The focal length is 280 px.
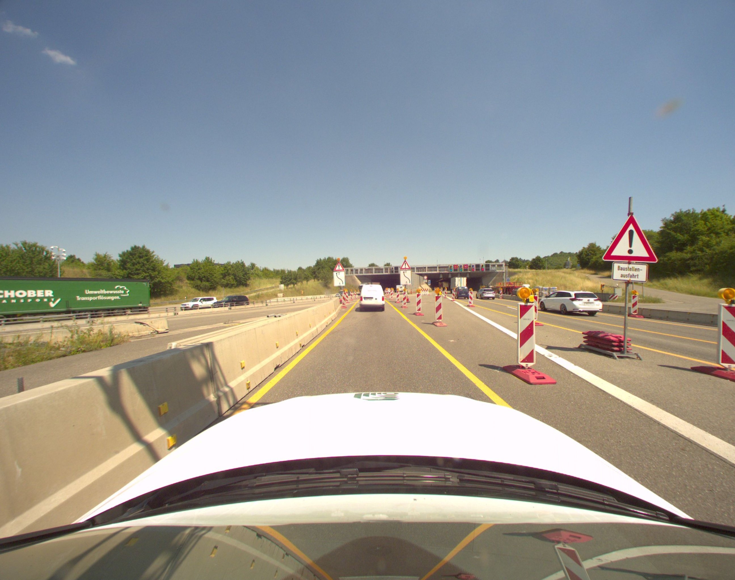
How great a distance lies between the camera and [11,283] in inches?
917

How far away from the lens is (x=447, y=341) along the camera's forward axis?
7.89m

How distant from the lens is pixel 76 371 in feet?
17.7

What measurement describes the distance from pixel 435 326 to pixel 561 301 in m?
10.7

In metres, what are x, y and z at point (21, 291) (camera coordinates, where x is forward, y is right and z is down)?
(23.79, -30.42, 0.28)

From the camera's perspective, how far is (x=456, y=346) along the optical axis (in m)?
7.29

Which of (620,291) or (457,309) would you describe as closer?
(457,309)

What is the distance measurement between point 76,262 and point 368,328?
69.9 m

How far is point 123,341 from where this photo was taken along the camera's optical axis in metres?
8.43

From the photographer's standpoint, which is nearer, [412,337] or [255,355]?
[255,355]

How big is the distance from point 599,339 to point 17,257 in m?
51.6

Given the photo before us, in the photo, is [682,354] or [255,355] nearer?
[255,355]

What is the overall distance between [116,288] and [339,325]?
31.9 metres

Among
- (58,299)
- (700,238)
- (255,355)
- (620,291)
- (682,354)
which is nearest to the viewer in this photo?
(255,355)

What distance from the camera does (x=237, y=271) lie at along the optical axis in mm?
76842

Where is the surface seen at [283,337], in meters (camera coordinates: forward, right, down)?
(6.03, -1.97, 1.06)

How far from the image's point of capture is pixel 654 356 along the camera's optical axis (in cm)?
618

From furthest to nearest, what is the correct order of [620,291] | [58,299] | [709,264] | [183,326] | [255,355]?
[709,264] → [620,291] → [58,299] → [183,326] → [255,355]

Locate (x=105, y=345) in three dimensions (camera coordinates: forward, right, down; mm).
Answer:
(7857, -7646, 1620)

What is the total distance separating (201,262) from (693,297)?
88.5 m

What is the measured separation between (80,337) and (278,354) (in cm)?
588

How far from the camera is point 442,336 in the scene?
8.81 meters

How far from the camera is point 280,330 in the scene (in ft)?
19.7
